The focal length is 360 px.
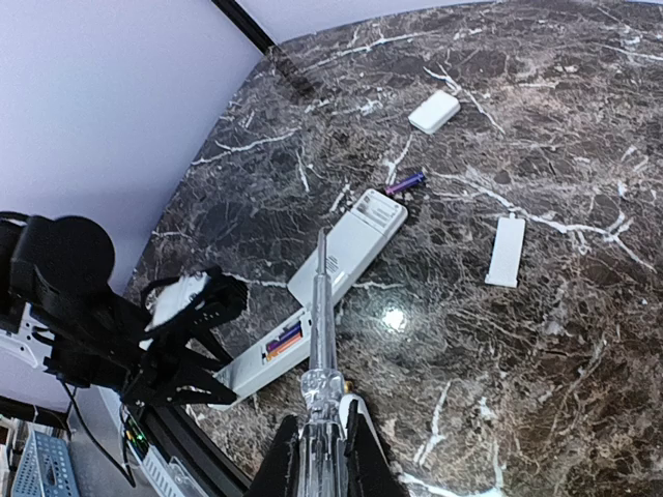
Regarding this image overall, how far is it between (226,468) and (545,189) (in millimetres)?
421

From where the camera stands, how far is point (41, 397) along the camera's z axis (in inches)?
21.85

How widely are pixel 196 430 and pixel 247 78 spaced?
0.70 m

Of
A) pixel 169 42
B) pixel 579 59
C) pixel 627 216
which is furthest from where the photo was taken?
pixel 169 42

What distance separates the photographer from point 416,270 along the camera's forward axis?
31.0cm

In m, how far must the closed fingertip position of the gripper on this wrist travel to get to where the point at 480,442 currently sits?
0.19

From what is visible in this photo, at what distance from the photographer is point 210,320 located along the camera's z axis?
0.26m

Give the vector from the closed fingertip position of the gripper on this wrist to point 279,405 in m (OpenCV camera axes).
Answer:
(-0.043, 0.103, 0.234)

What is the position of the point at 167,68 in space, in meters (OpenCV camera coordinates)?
(-0.331, -0.386, 0.645)

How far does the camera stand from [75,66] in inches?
19.76

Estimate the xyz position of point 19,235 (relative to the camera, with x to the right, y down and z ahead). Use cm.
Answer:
(-25.1, -1.1, 22.1)

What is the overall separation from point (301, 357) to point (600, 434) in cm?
25.2

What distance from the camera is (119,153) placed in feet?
2.01

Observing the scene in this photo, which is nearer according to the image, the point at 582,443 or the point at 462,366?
the point at 582,443

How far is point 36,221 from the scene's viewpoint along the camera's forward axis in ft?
0.60

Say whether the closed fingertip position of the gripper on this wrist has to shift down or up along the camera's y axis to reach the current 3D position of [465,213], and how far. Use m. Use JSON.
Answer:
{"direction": "up", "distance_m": 0.084}

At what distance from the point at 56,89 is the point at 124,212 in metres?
0.29

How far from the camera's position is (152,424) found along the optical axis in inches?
16.53

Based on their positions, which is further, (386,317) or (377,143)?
(377,143)

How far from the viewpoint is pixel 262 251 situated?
43.7 cm

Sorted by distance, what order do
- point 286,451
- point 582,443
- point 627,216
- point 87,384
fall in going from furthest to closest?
1. point 87,384
2. point 627,216
3. point 582,443
4. point 286,451

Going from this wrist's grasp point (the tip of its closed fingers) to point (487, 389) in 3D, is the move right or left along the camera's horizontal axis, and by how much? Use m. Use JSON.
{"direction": "right", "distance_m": 0.123}

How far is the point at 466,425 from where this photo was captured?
22.9cm

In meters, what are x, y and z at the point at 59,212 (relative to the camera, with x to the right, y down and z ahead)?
(-0.498, -0.069, 0.545)

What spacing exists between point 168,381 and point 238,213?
0.29 metres

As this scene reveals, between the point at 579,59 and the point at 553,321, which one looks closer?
the point at 553,321
